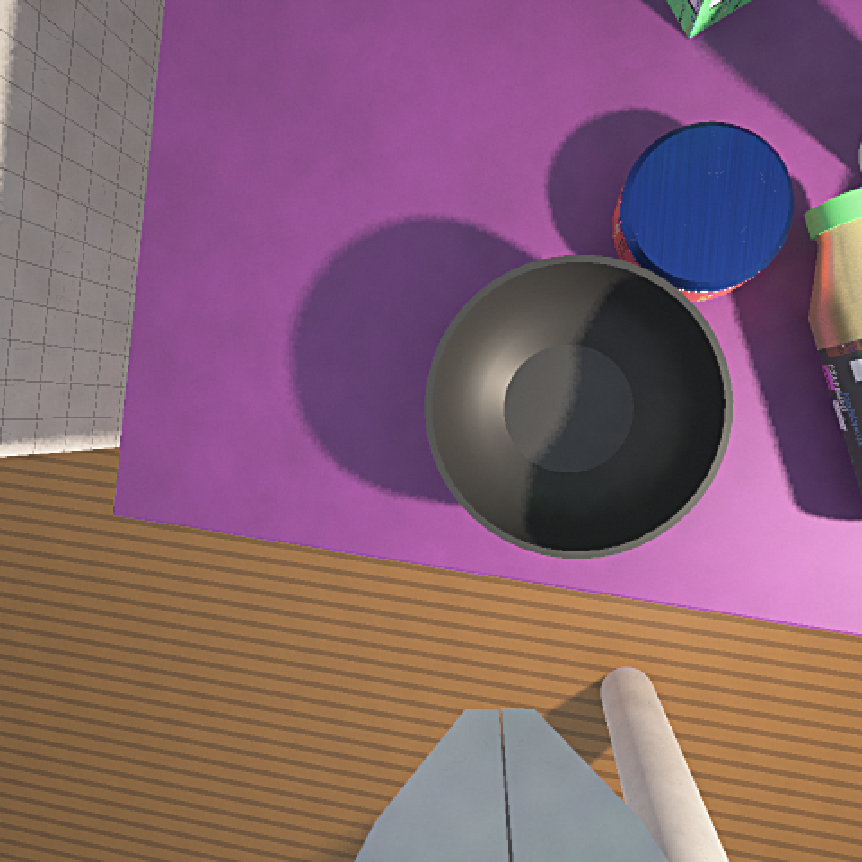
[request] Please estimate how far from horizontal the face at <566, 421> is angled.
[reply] ~0 degrees.
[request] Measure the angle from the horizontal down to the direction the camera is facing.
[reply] ~79 degrees.
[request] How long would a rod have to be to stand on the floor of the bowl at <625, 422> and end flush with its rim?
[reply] ~5 centimetres.
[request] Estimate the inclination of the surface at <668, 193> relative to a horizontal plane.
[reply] ~0 degrees.
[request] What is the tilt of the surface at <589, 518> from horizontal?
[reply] ~56 degrees.
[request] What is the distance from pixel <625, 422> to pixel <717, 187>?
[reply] ~13 centimetres.
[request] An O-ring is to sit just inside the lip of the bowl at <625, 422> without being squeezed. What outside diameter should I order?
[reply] ~14 centimetres.
